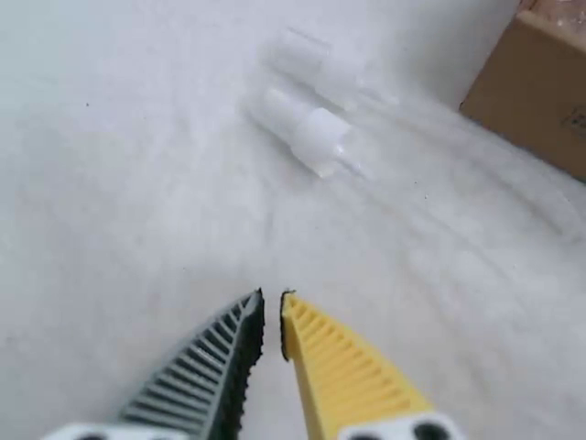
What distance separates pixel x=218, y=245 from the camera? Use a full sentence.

Relative to the camera, pixel x=218, y=245 sits at a depth of 19.1 cm.

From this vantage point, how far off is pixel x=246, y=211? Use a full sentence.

The distance from the camera to pixel x=246, y=211 is 19.5 cm.

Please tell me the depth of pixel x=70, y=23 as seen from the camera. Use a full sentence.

The distance from the camera to pixel x=70, y=23 is 22.2 cm.

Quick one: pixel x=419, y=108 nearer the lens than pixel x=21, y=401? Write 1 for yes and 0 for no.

0

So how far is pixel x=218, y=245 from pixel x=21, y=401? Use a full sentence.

Between pixel x=218, y=245 and pixel x=21, y=401, the distance is 10.5 cm.

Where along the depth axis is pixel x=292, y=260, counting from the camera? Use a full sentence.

The camera depth at pixel x=292, y=260 is 18.9 cm.

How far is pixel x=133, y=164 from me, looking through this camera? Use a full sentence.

Relative to the camera, pixel x=133, y=164 sits at a depth of 20.1 cm.

